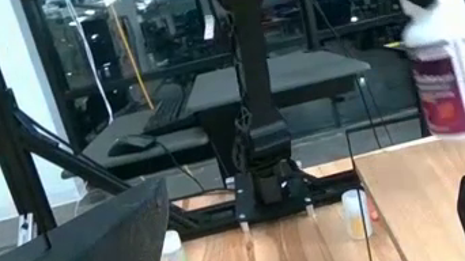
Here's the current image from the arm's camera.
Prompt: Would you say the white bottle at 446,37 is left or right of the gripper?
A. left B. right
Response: B. right

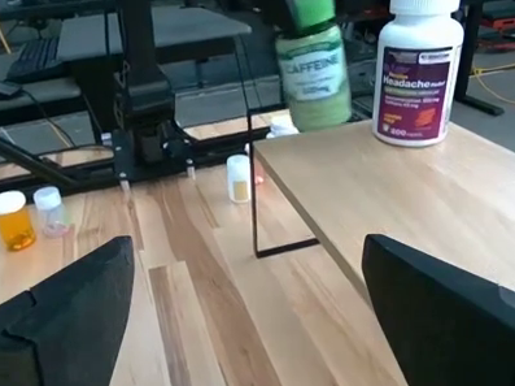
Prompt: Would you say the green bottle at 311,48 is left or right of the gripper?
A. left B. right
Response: B. right

